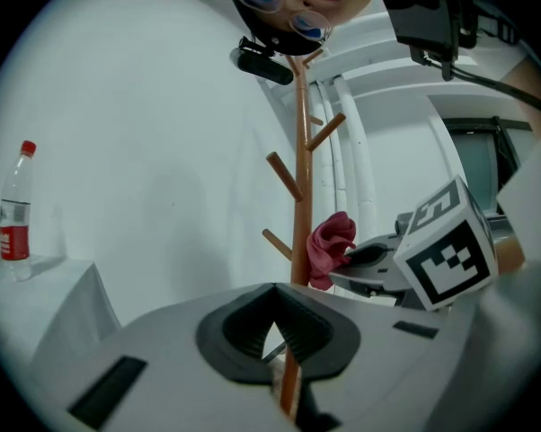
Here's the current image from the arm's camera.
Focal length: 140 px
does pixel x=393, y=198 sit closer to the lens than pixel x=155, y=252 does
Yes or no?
No.
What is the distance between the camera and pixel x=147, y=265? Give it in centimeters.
23.2cm.
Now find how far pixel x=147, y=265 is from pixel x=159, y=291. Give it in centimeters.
6.9cm.
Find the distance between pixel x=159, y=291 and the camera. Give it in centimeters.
24.0cm.
